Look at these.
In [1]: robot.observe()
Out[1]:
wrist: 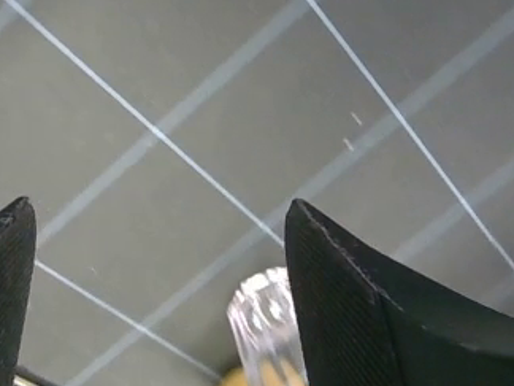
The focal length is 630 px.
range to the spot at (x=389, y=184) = 42.1 cm
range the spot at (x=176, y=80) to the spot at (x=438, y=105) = 16.9 cm
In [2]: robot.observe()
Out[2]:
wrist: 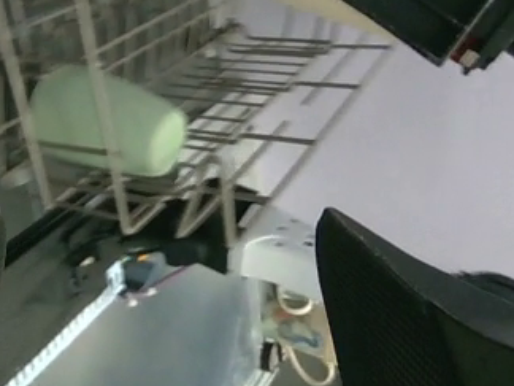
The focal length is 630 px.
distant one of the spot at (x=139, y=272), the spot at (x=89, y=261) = The spot at (x=139, y=272)
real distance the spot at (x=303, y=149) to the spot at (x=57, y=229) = 42.9 cm
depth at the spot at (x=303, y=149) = 91.5 cm
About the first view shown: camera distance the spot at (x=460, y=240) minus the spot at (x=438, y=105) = 7.7 cm
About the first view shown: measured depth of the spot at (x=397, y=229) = 44.7 cm
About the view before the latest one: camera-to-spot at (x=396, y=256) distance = 46.2 cm
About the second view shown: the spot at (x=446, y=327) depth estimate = 8.7 cm
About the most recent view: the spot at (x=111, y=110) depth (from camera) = 44.5 cm
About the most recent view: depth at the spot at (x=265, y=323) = 109.8 cm
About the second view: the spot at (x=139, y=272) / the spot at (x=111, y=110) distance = 32.2 cm
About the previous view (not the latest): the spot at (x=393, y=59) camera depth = 36.8 cm
